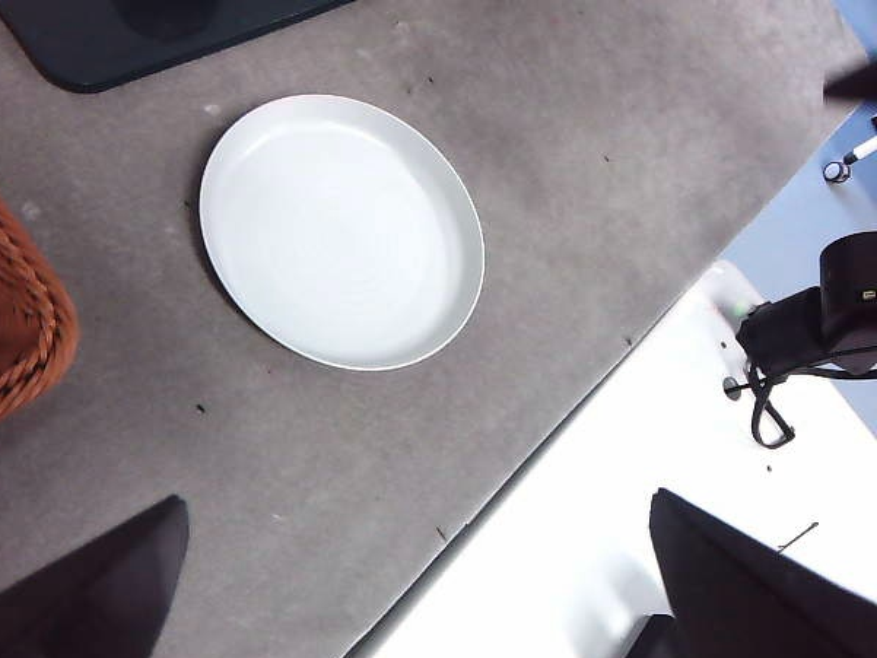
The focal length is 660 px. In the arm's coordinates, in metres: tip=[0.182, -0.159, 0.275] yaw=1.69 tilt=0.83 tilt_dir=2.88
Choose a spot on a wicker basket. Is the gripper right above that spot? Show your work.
Wicker basket: at (9, 317)
Spot straight below the gripper: (237, 590)
Error right in the picture: about -0.118 m
Error up in the picture: about 0.110 m
Picture right, in the arm's axes = (cos(yaw), sin(yaw)) = (cos(1.69), sin(1.69)) = (-0.119, 0.993)
Picture up, in the arm's axes = (-sin(yaw), cos(yaw)) = (-0.993, -0.119)
Move = error right * picture right + error up * picture up = -0.118 * (-0.119, 0.993) + 0.110 * (-0.993, -0.119) = (-0.095, -0.130) m
Goal = tip + move = (0.182, -0.159) + (-0.095, -0.130) = (0.087, -0.289) m
Length of the move = sqrt((-0.095)^2 + (-0.130)^2) = 0.161 m
Lined up (within 0.02 m)? 0.161 >= 0.02, so no
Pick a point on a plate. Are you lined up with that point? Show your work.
Plate: at (340, 219)
Spot straight below the gripper: (237, 590)
Error right in the picture: about 0.040 m
Error up in the picture: about 0.227 m
Picture right, in the arm's axes = (cos(yaw), sin(yaw)) = (cos(1.69), sin(1.69)) = (-0.119, 0.993)
Picture up, in the arm's axes = (-sin(yaw), cos(yaw)) = (-0.993, -0.119)
Move = error right * picture right + error up * picture up = 0.040 * (-0.119, 0.993) + 0.227 * (-0.993, -0.119) = (-0.230, 0.013) m
Goal = tip + move = (0.182, -0.159) + (-0.230, 0.013) = (-0.048, -0.146) m
Length of the move = sqrt((-0.230)^2 + 0.013^2) = 0.230 m
Lined up (within 0.02 m)? 0.230 >= 0.02, so no
